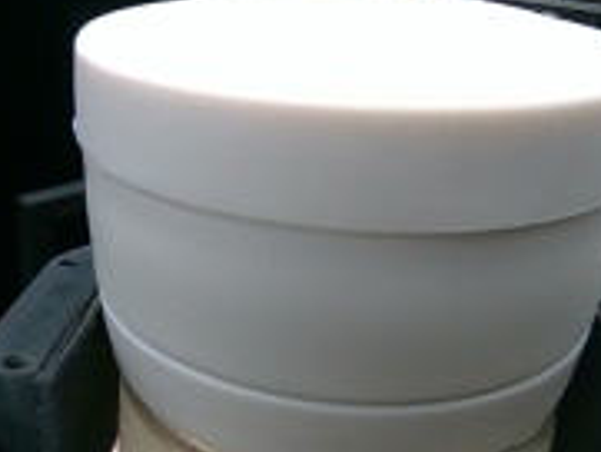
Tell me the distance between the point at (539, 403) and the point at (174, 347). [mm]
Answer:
Looks like 38 mm.
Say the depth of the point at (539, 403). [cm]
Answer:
That's 7.6 cm.
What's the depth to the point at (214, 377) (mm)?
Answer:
68 mm from the camera.
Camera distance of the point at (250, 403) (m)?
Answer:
Around 0.067 m.
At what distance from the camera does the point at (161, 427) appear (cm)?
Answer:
Close to 7.4 cm.
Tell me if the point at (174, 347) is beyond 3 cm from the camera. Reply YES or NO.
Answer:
YES
